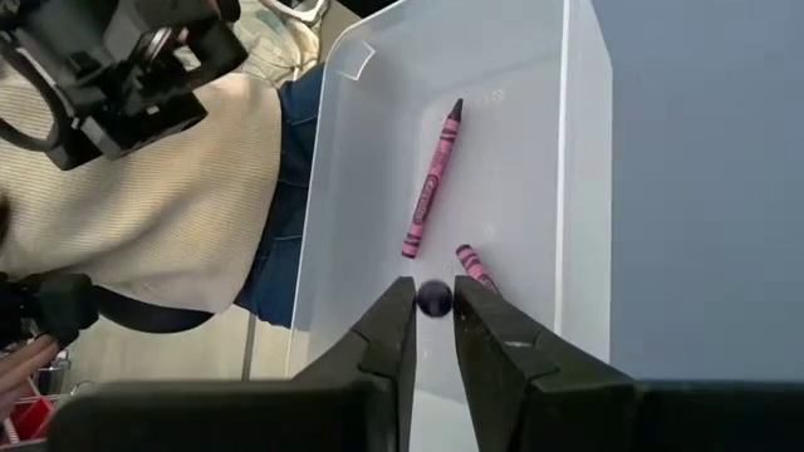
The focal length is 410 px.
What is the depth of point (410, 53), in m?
0.202
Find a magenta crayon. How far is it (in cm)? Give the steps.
Position in the image: (450, 129)
Edges: (407, 256), (461, 99)
Apparent size = sqrt((461 - 407)^2 + (256 - 99)^2) = 166 px
Physical size ≈ 8.8 cm
Distance from the camera = focal length * physical size / apparent size = 410 * 8.8 / 166 = 21.7 cm
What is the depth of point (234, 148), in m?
0.474
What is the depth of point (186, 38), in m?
0.214
